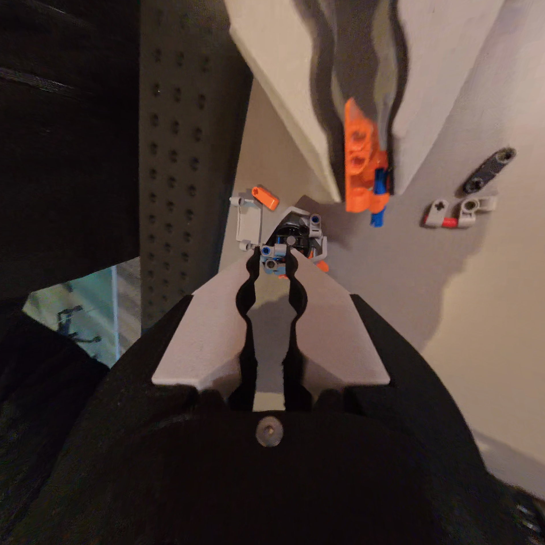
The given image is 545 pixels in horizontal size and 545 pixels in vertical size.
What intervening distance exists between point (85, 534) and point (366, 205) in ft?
0.36

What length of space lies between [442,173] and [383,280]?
72mm

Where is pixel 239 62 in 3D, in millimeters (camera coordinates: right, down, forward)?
(-22, -143, 158)

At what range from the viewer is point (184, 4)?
156mm

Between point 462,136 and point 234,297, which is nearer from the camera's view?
point 234,297

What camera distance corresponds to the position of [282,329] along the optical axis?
21.9 cm

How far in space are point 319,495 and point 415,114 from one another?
8.9cm

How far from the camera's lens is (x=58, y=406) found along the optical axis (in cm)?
20.8

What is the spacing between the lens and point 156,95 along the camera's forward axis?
188 mm

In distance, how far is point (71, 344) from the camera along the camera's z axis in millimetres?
261

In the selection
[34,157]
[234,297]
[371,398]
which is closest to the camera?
[371,398]

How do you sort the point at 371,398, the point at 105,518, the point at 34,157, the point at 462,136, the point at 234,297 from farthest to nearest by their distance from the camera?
the point at 34,157 → the point at 462,136 → the point at 234,297 → the point at 371,398 → the point at 105,518

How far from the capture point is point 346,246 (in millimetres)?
169

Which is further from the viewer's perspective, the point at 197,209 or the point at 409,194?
the point at 197,209

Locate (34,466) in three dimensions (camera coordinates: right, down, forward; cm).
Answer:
(-18.5, 15.0, 17.9)

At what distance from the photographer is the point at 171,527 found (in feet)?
0.12

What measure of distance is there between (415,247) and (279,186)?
4.16 inches

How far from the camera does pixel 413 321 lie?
6.32 inches

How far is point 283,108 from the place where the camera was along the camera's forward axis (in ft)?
0.25

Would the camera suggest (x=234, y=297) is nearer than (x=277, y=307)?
Yes

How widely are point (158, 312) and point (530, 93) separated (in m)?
0.34

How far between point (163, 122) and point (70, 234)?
13.2 cm

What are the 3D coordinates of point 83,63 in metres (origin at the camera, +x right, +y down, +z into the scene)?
(-0.136, -0.150, 0.166)
